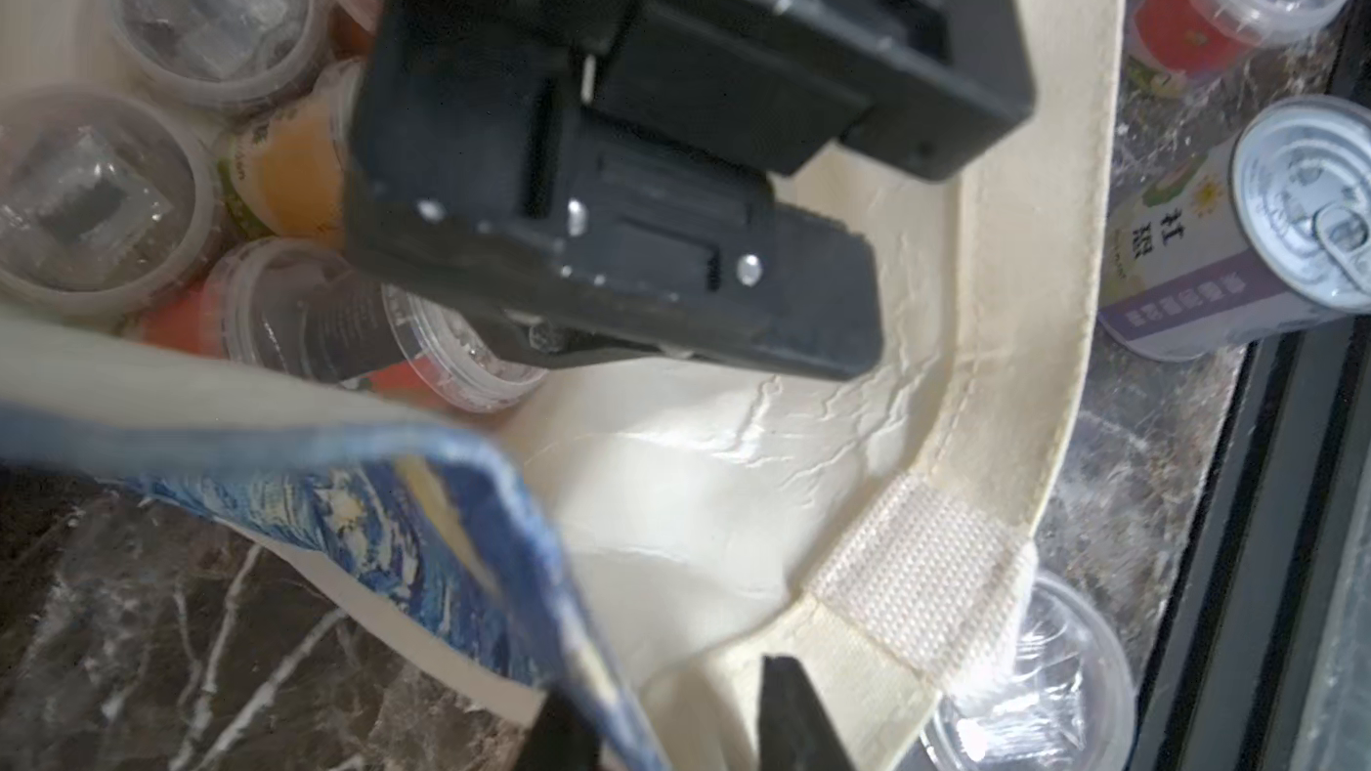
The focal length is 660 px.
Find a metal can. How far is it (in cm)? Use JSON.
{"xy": [1284, 235], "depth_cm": 22.7}
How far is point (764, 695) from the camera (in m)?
0.084
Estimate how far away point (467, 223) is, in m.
0.060
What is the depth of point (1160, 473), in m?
0.286
